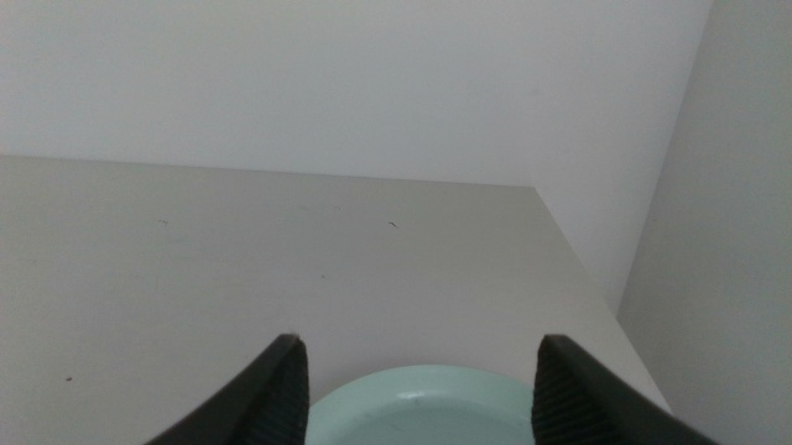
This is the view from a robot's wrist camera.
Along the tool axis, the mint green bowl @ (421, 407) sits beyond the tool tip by 17.3 centimeters.
